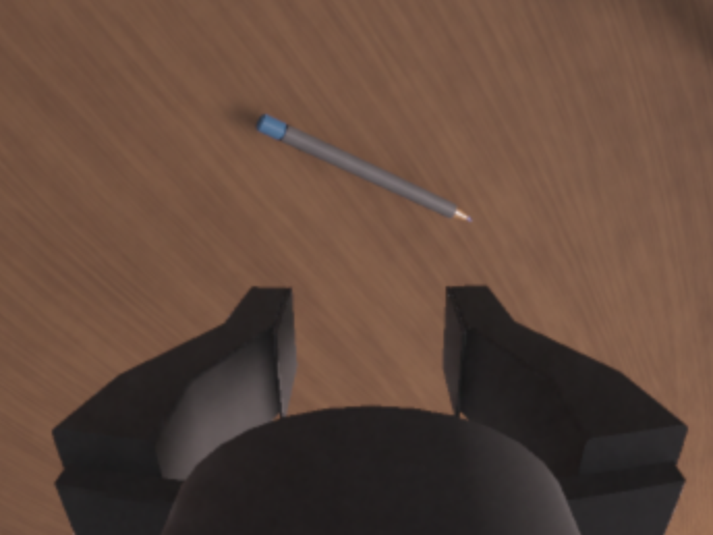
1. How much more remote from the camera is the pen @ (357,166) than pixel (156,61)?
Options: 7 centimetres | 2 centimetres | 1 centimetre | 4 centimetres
4 centimetres
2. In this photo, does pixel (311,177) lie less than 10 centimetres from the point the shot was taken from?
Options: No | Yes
No
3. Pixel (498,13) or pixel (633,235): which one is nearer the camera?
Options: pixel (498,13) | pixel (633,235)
pixel (498,13)
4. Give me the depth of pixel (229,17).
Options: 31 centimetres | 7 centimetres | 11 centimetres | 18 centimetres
18 centimetres
